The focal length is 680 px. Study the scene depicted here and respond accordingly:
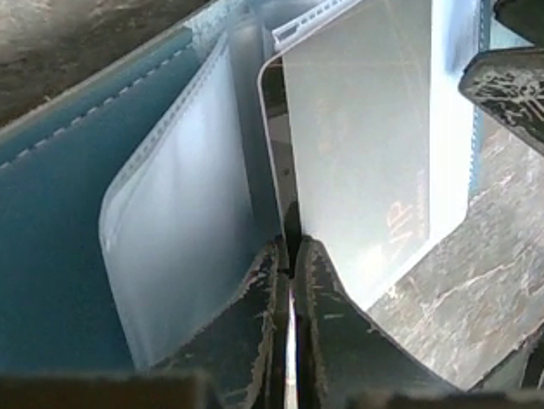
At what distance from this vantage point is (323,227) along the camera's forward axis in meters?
0.15

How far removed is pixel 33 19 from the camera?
102 mm

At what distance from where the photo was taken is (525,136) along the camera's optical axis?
16.5cm

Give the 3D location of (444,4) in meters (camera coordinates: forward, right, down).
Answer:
(0.154, 0.040, -0.047)

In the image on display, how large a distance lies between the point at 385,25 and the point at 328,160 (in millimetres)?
31

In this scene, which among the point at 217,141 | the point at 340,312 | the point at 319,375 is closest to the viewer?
the point at 319,375

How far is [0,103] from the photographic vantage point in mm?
104

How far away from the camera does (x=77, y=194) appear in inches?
4.52

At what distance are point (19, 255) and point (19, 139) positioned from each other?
0.063ft

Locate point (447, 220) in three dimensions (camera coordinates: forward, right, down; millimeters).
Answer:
(202, 53, 5)

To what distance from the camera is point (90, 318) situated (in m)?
0.12

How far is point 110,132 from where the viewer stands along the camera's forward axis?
11.4cm

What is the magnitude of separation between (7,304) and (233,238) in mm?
43

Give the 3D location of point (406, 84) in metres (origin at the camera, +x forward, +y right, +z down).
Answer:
(0.155, 0.031, -0.028)

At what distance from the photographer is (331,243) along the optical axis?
159 mm

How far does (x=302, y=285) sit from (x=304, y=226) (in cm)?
3.3

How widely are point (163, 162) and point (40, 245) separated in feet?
0.08

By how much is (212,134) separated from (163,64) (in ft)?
0.05

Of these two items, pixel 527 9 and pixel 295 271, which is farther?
pixel 527 9

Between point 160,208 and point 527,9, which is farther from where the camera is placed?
point 527,9

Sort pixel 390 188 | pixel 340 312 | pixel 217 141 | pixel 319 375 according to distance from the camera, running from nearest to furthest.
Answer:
pixel 319 375 → pixel 340 312 → pixel 217 141 → pixel 390 188

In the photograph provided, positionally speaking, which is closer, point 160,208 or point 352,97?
point 160,208

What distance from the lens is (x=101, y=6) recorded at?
109mm
